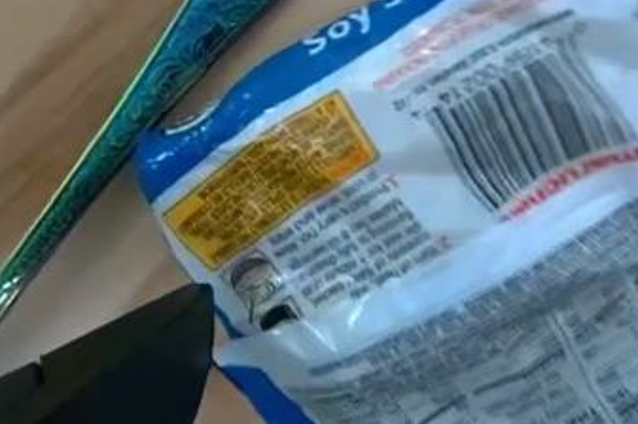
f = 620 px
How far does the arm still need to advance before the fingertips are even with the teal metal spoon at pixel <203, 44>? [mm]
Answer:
24mm.
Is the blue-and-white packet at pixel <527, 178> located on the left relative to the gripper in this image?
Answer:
No.
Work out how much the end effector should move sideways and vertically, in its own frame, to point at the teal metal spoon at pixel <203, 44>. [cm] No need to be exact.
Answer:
4cm left and 4cm up.
